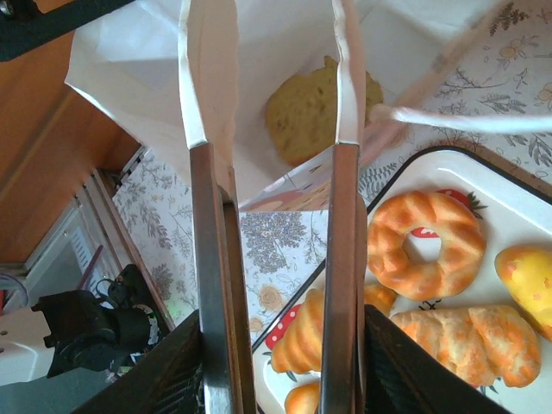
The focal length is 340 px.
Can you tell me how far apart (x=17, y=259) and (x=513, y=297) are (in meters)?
0.841

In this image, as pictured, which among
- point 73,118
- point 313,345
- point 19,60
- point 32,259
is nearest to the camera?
point 313,345

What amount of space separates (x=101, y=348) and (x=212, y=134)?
0.392 meters

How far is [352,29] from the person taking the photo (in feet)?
0.331

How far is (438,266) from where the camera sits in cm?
30.4

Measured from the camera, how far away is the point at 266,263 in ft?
1.381

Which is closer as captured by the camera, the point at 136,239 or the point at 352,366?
the point at 352,366

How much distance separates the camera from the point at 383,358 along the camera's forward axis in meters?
0.069

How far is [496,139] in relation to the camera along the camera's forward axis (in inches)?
12.57

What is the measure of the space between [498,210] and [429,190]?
2.44 inches

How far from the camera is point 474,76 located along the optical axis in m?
0.338

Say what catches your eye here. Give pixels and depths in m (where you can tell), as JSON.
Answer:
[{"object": "strawberry-print tray", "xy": [448, 156], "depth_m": 0.329}, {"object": "yellow-brown bread slice", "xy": [314, 108]}, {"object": "croissant", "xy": [466, 341], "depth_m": 0.263}, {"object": "ring doughnut", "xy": [387, 259]}, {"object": "paper bag", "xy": [128, 78]}]

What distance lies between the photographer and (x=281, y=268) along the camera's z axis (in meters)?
0.409

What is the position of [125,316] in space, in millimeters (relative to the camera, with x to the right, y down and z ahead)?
(-202, 142, 444)

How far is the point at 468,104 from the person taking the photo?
0.336 m

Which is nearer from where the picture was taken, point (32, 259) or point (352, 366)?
point (352, 366)

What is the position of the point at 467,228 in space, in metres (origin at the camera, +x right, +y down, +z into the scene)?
(0.168, 0.016, 0.294)

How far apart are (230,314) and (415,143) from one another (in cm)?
32.6
